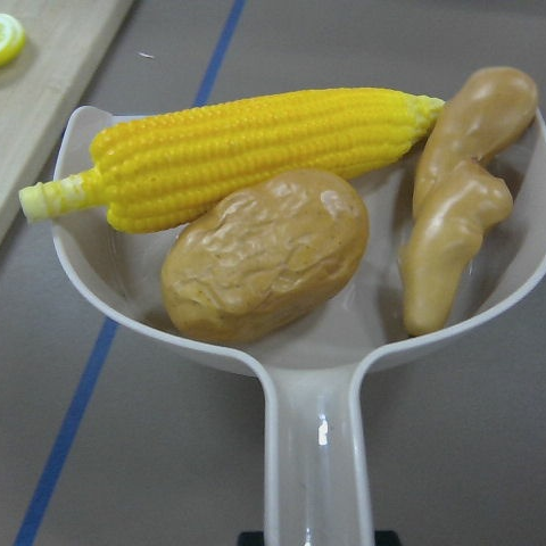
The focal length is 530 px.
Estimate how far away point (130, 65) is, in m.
0.442
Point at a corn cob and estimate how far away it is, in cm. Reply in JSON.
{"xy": [246, 148], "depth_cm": 20.1}
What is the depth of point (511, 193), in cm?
22.9
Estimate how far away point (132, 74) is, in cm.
43.6
